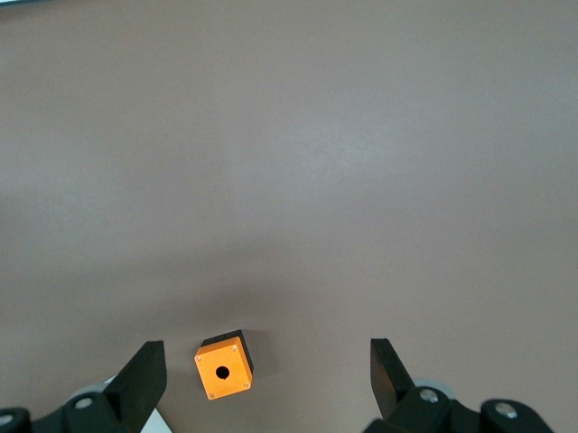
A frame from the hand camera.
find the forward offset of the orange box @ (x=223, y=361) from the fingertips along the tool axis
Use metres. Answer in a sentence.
Depth-wise, along the approach, the orange box @ (x=223, y=361) lies in front of the fingers by 0.372 m.
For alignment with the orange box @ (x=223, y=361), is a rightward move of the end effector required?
nope
